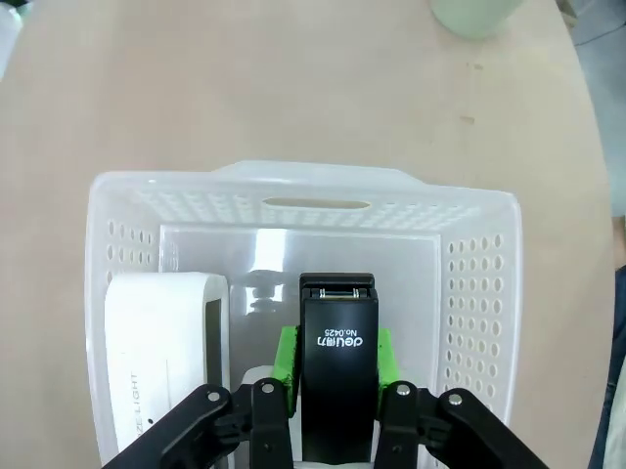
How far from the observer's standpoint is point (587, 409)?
0.804ft

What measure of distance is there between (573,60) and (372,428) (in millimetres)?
430

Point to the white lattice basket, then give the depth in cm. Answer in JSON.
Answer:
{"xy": [479, 293], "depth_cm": 18.7}

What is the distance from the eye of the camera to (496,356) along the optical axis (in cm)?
16.8

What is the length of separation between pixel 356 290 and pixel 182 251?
0.448 feet

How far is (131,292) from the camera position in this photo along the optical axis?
0.486 ft

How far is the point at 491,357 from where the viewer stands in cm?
17.1

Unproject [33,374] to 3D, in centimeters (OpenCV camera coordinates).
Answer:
(-21.6, 10.3, 19.7)

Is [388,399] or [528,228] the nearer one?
[388,399]

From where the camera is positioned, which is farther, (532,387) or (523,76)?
(523,76)

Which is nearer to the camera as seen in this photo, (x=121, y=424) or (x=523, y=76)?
(x=121, y=424)

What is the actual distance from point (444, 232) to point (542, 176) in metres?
0.125

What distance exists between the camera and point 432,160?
250mm

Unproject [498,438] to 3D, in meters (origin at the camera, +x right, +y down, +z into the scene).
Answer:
(0.051, 0.054, 0.077)

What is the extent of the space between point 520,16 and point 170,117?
1.222ft

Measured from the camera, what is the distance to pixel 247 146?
0.771ft

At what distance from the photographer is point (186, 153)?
230mm

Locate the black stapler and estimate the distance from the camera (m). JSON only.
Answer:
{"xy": [338, 381], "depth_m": 0.116}

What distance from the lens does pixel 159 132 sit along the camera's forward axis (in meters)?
0.229
